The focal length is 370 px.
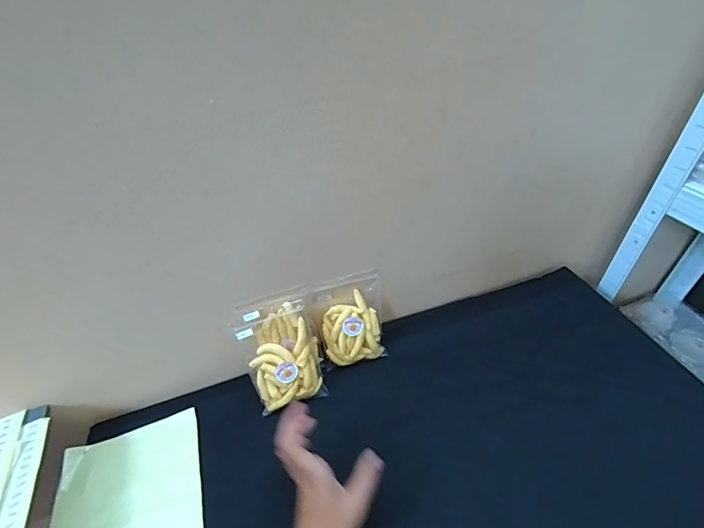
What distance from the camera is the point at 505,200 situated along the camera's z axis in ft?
1.744

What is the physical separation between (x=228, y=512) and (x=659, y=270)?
1009mm

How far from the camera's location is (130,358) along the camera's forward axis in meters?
0.536

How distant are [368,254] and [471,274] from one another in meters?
0.196

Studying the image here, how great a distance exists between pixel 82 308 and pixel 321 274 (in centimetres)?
28.8

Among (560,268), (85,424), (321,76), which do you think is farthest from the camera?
(560,268)

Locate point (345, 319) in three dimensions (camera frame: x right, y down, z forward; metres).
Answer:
(-0.010, 0.078, 0.522)

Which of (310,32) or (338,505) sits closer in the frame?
(310,32)

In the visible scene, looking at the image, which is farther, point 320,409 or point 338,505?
point 320,409

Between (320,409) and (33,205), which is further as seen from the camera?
(320,409)

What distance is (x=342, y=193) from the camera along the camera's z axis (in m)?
0.438

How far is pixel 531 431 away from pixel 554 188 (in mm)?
352

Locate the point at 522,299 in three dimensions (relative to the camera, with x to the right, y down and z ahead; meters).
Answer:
(0.282, 0.059, 0.614)

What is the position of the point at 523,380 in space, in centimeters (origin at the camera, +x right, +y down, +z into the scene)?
(22.7, 15.4, 49.0)

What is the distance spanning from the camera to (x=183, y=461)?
467 millimetres

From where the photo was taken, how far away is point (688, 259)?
2.717 ft

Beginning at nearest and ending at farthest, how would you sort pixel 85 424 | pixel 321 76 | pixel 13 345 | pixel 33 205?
1. pixel 33 205
2. pixel 321 76
3. pixel 13 345
4. pixel 85 424

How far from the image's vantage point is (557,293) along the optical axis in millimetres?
632

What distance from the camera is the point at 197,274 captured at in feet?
1.574

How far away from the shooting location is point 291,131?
365 millimetres

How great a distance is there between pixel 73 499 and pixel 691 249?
1.181 metres

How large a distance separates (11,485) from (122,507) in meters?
0.114

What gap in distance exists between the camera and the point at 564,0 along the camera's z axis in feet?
1.226
